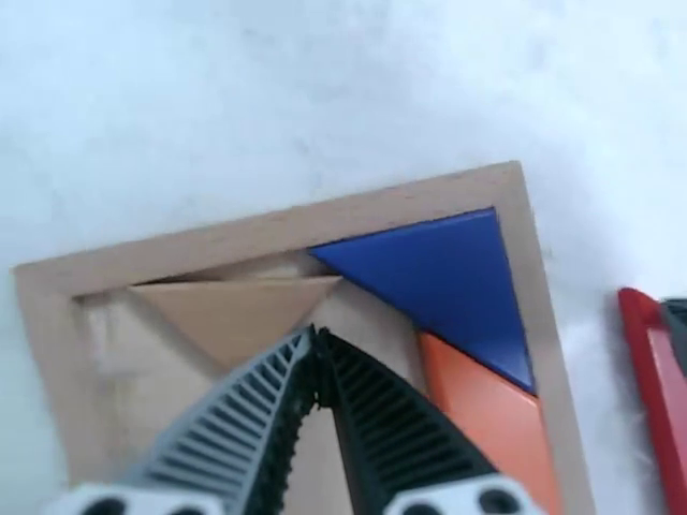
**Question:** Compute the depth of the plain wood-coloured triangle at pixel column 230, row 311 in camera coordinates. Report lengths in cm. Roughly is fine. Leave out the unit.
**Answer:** 11

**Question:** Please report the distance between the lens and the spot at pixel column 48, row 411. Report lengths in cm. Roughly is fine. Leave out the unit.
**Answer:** 11

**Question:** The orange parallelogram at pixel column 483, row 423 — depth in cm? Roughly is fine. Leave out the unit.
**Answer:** 12

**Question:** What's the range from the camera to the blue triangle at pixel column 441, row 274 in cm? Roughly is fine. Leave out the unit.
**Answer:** 12

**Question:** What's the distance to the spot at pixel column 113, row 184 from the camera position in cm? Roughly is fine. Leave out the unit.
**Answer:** 12

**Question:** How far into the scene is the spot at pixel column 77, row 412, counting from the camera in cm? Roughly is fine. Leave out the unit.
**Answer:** 11

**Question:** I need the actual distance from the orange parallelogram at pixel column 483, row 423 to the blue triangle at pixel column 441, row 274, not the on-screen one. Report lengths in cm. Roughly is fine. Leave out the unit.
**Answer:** 4

